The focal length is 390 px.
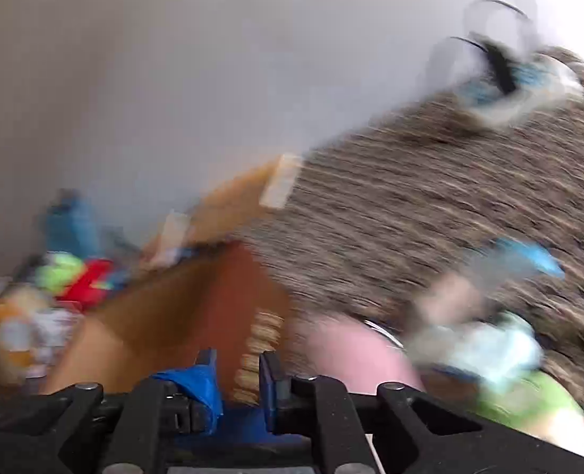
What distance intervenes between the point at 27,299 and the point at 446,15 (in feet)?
3.911

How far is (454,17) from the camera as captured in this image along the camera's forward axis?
0.557m

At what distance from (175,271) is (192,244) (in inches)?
13.60

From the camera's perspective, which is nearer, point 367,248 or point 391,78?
point 367,248

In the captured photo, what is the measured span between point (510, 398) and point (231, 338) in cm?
23.0

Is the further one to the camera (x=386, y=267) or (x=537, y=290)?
(x=386, y=267)

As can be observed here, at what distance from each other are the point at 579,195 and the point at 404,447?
1.200 feet

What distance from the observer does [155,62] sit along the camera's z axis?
0.751 metres

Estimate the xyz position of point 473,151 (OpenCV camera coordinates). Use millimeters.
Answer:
(240, -113, 475)

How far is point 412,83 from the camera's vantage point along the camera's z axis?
659 millimetres

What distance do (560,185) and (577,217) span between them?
0.053m

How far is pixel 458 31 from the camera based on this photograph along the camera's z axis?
57.1 centimetres

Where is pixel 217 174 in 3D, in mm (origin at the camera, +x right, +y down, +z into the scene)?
(-170, -148, 906)

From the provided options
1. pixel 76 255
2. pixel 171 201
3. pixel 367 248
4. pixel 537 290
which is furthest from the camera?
pixel 76 255

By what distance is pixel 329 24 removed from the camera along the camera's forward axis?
628 millimetres

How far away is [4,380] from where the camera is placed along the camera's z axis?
3.260 ft

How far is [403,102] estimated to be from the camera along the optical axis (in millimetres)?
688

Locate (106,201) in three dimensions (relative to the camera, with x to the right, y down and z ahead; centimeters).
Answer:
(-53.1, -10.8, 105.5)

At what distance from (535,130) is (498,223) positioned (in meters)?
0.171

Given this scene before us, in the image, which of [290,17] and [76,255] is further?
[76,255]

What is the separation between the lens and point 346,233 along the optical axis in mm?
511

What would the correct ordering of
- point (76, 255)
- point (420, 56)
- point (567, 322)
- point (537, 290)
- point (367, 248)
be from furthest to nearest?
1. point (76, 255)
2. point (420, 56)
3. point (367, 248)
4. point (537, 290)
5. point (567, 322)

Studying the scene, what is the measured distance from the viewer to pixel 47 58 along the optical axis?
786 millimetres
